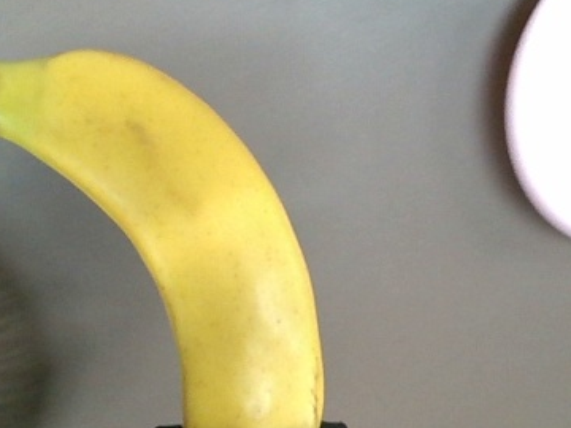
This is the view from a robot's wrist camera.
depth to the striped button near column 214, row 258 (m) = not in view
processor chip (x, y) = not in the image
banana position in the image = column 221, row 246
